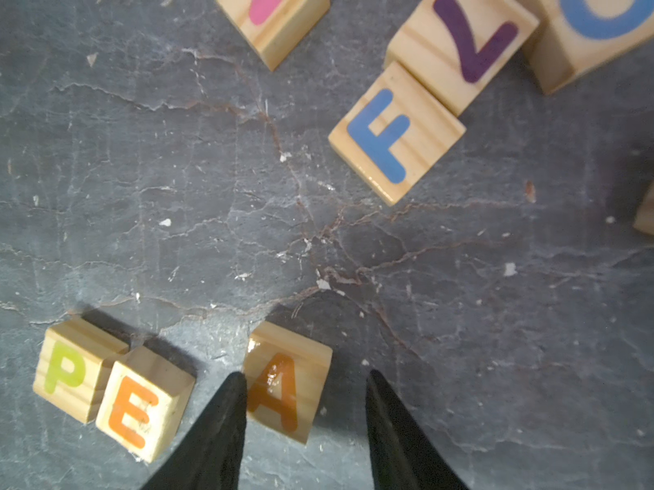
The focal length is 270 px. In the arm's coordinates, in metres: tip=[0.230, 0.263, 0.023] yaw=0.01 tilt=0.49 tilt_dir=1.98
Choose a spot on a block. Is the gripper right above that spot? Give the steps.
Block: pixel (286, 381)
Going straight down, the gripper lands at: (309, 393)
Offset right in the picture ≈ -0.008 m
Offset up in the picture ≈ 0.004 m
Picture right, in the arm's axes = (cos(yaw), sin(yaw)) = (cos(0.01), sin(0.01)) = (1.000, 0.010)
Picture up, in the arm's axes = (-sin(yaw), cos(yaw)) = (-0.010, 1.000)
Move = offset right × picture right + offset up × picture up = -0.008 × (1.000, 0.010) + 0.004 × (-0.010, 1.000) = (-0.008, 0.004) m
Goal = tip + move = (0.230, 0.263) + (-0.008, 0.004) = (0.222, 0.267) m
Length of the move = √((-0.008)² + 0.004²) = 0.009 m
Lined up (within 0.02 m)? 0.009 < 0.02, so yes
